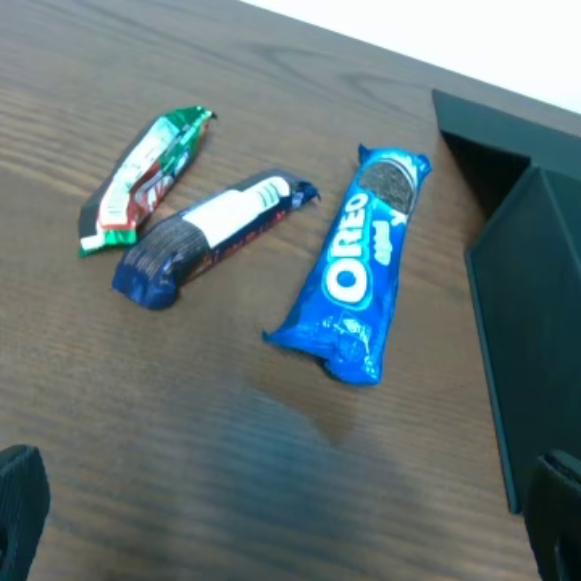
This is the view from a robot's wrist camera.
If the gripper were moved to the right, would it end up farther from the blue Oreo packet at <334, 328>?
No.
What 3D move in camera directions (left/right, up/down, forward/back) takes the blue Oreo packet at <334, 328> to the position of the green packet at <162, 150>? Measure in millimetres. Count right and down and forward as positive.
[-95, -99, 56]
